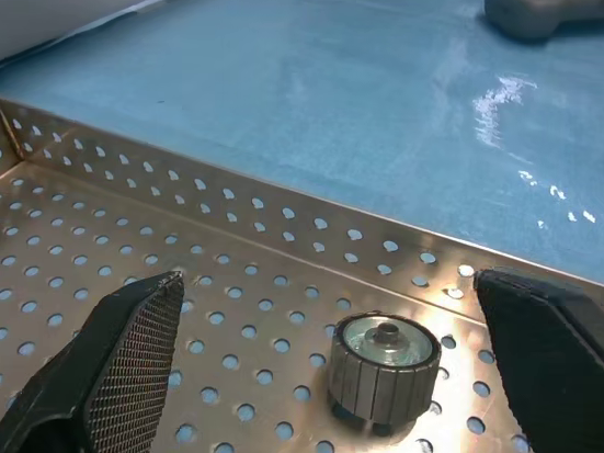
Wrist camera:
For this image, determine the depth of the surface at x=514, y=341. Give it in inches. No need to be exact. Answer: The camera is 3 in from the surface at x=514, y=341.
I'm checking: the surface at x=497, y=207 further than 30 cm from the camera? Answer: No.
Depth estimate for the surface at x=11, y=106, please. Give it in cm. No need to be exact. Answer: Around 24 cm.
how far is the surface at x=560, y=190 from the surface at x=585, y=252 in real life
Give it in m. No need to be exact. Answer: Looks like 0.05 m.
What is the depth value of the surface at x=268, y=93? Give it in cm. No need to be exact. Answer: The depth is 34 cm.
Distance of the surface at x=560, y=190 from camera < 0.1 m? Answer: No.
